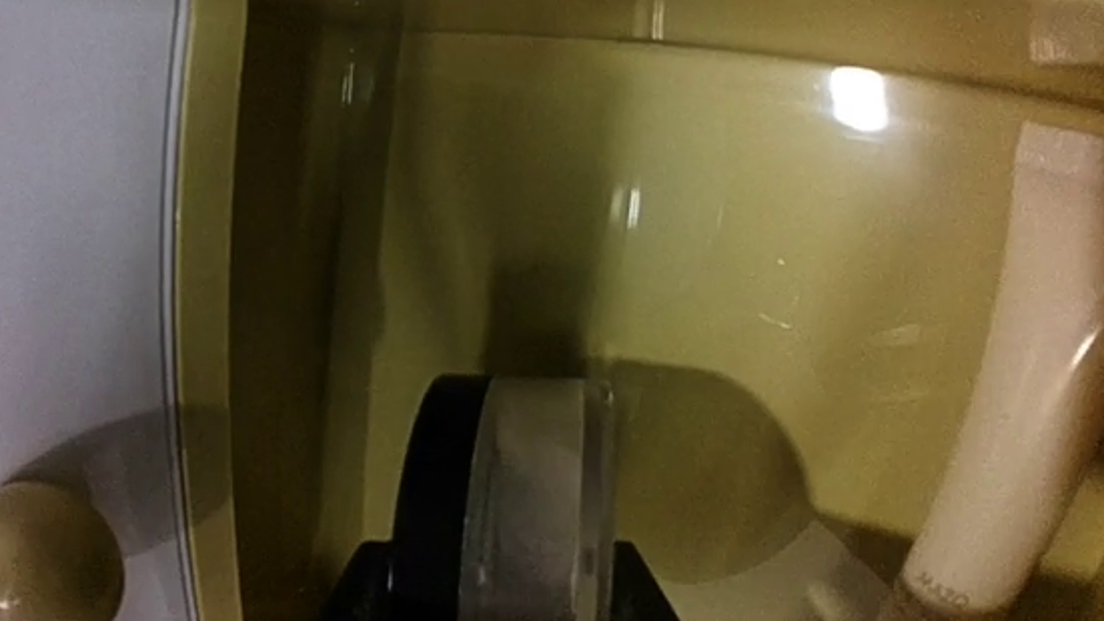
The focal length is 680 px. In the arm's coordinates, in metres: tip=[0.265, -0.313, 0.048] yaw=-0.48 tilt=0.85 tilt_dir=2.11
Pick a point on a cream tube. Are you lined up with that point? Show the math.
Cream tube: pixel (1064, 343)
Going straight down, the gripper lands at: (655, 479)
Offset right in the image ≈ 0.071 m
Offset up in the image ≈ 0.035 m
Image right, in the arm's axes = (cos(yaw), sin(yaw)) = (cos(-0.48), sin(-0.48)) = (0.887, -0.462)
Image up, in the arm's axes = (-sin(yaw), cos(yaw)) = (0.462, 0.887)
Move = offset right × image right + offset up × image up = 0.071 × (0.887, -0.462) + 0.035 × (0.462, 0.887) = (0.079, -0.002) m
New position = tip + move = (0.265, -0.313) + (0.079, -0.002) = (0.344, -0.315) m
Distance to move = √(0.079² + (-0.002)²) = 0.079 m
Lined up (within 0.02 m)? 0.079 ≥ 0.02, so no
